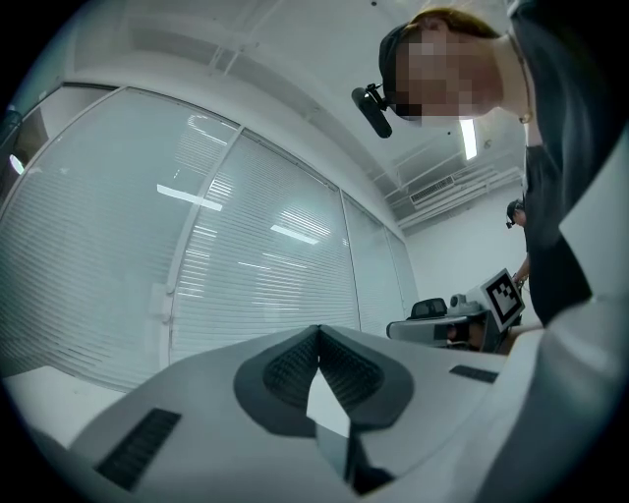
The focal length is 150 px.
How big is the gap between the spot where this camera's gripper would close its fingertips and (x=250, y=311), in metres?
0.566

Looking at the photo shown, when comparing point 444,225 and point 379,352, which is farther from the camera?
point 444,225

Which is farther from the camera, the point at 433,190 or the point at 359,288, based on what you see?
the point at 433,190

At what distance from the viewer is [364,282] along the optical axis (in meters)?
1.184

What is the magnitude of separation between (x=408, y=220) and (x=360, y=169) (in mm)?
1327

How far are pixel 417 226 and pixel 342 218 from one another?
2291 millimetres

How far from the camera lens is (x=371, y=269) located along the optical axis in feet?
4.425

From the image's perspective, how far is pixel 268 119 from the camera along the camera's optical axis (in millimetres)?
1073

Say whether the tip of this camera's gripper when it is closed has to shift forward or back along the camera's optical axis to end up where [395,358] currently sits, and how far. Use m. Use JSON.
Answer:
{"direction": "back", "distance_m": 0.055}

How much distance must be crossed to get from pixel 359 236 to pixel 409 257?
1854mm

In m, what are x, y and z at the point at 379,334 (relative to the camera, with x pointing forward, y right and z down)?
(1.097, 0.551, 0.702)

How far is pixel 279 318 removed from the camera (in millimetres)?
634

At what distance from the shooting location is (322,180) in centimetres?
131.8

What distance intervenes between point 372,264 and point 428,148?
2224 millimetres

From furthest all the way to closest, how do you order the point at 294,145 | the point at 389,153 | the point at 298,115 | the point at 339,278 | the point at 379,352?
1. the point at 389,153
2. the point at 298,115
3. the point at 294,145
4. the point at 339,278
5. the point at 379,352

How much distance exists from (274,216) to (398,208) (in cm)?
295.8

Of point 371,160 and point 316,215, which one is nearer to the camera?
point 316,215

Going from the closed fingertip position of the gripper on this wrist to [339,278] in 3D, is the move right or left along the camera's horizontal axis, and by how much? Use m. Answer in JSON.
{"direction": "right", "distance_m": 0.165}

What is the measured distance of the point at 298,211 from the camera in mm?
964

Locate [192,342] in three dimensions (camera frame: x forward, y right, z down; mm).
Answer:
(377, -423, 314)

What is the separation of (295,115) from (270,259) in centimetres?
193.5

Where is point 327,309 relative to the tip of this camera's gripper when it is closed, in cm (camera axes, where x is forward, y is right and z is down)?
(73.0, 7.0, 29.2)

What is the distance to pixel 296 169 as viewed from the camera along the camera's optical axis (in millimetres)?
1125

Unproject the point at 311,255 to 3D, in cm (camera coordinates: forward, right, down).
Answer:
(90.3, -2.2, 2.6)

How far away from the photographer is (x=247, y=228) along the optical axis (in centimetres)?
68.2

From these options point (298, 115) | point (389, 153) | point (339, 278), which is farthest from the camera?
point (389, 153)

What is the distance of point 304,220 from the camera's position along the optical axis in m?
0.973
